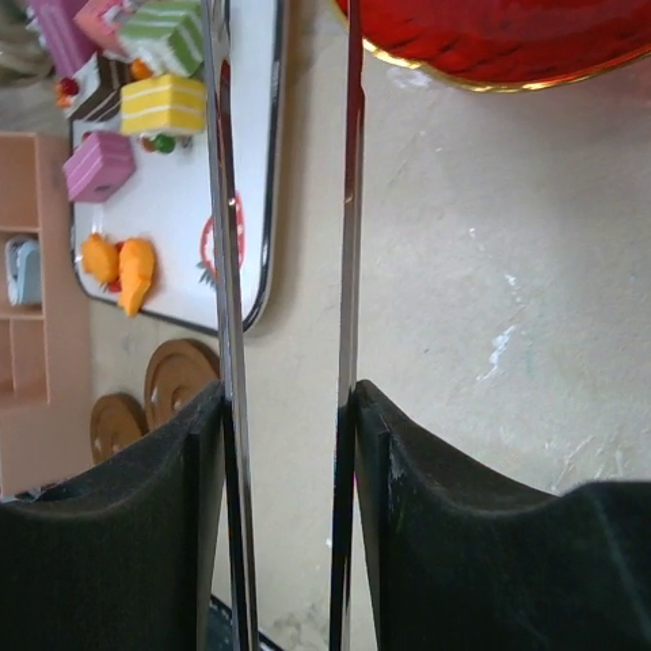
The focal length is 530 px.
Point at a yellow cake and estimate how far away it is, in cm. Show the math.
Position in the image: (168, 102)
Edges: (163, 75), (163, 132)
Apparent span = 132 - 75 = 57 px
Actual span ≈ 3.5 cm
Distance = focal length · actual span / apparent span = 530 · 3.5 / 57 = 32.5 cm
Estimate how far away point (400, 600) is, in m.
0.08
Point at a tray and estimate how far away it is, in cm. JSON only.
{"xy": [163, 204], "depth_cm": 40.0}
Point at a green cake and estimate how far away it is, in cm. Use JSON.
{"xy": [163, 34], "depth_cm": 31.3}
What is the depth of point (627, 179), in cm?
19.3
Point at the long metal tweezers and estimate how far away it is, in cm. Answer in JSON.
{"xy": [346, 471], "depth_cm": 12.7}
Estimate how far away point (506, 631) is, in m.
0.05
